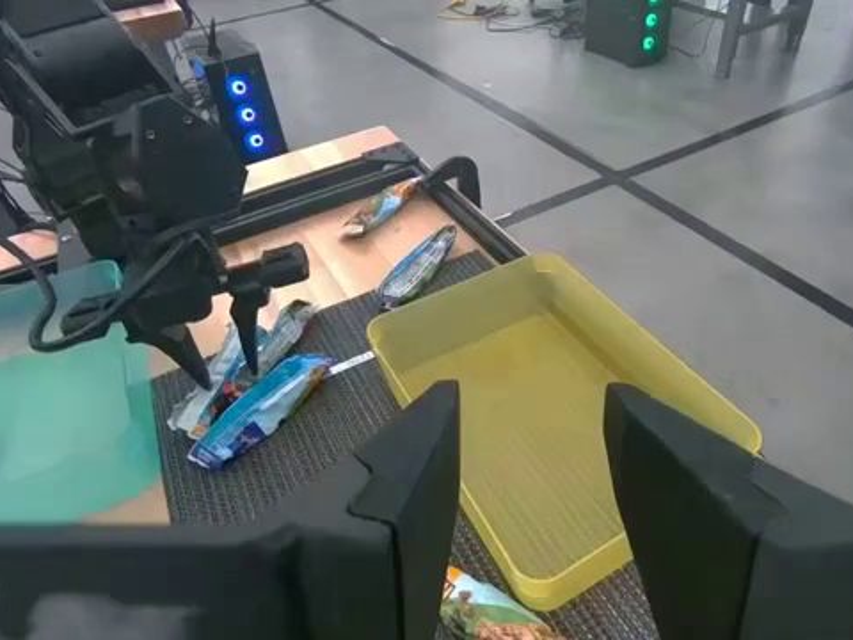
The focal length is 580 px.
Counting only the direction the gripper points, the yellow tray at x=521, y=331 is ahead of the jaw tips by 40 centimeters.
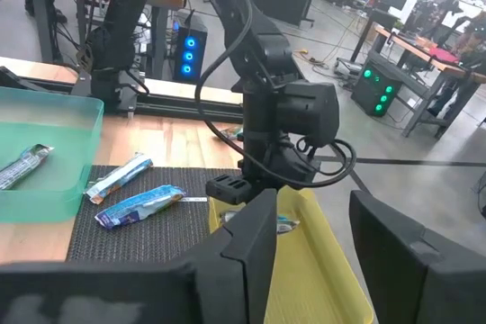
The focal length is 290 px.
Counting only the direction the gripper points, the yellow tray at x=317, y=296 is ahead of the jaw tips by 25 centimeters.
